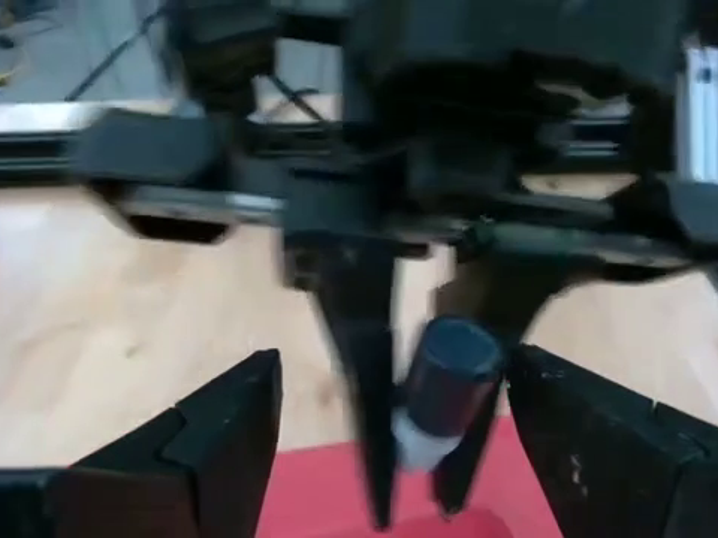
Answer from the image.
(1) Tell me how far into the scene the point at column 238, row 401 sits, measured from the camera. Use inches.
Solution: Approx. 3.0 inches.
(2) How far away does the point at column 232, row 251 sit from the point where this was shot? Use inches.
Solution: Approx. 14.2 inches.
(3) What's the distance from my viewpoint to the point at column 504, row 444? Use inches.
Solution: Approx. 9.7 inches.
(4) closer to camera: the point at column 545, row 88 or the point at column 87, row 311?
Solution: The point at column 545, row 88.
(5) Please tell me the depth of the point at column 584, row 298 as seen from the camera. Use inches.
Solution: Approx. 12.5 inches.
